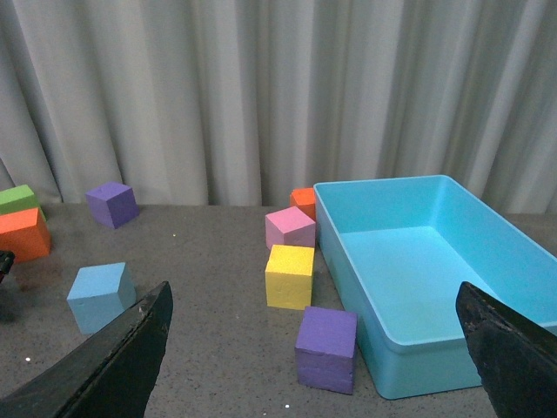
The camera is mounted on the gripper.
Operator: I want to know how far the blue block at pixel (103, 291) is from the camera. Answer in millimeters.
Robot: 408 mm
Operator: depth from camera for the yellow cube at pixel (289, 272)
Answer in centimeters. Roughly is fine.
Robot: 43 cm
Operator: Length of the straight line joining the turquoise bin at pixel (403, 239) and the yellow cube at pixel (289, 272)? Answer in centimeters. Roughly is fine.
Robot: 27 cm
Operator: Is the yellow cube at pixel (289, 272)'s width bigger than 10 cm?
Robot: no
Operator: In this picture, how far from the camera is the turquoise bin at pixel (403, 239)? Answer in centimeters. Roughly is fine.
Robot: 60 cm
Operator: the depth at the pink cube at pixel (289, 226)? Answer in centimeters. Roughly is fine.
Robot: 53 cm
